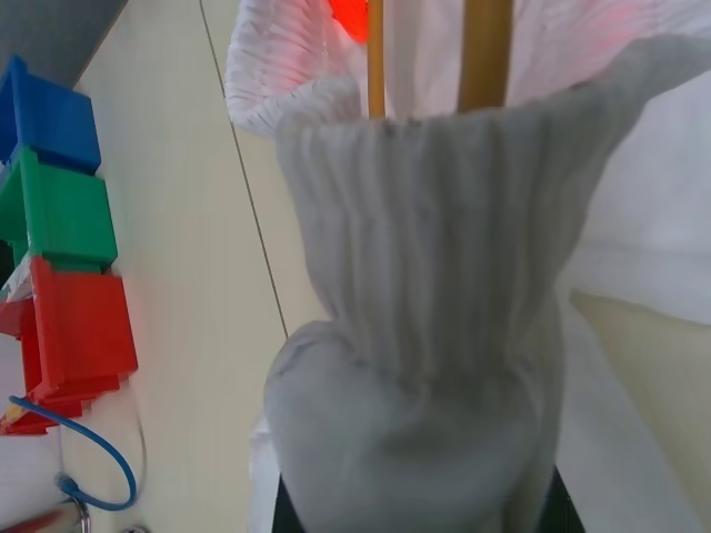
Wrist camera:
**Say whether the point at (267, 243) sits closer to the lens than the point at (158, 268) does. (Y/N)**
Y

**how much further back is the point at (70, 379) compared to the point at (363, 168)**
~0.279 m

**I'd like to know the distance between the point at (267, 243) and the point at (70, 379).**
~0.228 m

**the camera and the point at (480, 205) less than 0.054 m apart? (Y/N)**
N

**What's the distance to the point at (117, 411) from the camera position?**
~0.434 m

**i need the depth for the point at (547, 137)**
~0.095 m

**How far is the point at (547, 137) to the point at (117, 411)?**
~0.471 m

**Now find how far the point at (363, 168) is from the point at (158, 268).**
~0.359 m

